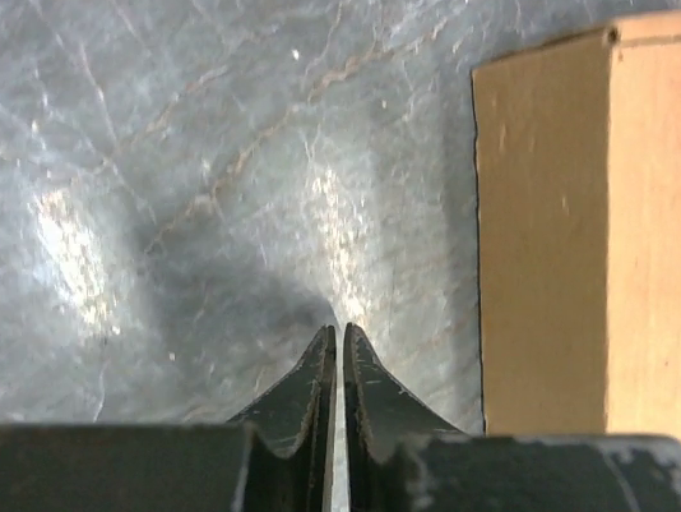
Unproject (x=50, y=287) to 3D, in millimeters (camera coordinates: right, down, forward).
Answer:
(-76, 8, 131)

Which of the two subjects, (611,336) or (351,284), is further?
(351,284)

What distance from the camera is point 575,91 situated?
12.0 cm

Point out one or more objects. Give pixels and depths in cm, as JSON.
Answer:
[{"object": "paper box", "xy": [605, 235], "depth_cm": 11.7}]

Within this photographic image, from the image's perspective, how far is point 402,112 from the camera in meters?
0.152

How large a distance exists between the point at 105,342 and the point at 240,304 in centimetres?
3.8

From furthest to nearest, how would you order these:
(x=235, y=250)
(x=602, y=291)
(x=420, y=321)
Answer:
(x=420, y=321)
(x=235, y=250)
(x=602, y=291)

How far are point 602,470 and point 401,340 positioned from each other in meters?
0.135

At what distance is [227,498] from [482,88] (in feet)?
0.477

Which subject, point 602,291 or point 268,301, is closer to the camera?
point 602,291

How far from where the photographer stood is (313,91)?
0.469ft

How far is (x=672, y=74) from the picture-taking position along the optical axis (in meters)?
0.116

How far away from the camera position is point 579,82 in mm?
119

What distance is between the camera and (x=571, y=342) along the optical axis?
13.3 cm

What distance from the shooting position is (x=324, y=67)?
0.143 m

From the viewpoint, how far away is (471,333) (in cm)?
17.5

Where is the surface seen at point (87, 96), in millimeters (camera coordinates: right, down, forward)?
(-63, -40, 126)

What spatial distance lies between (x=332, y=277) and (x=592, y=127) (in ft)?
0.266
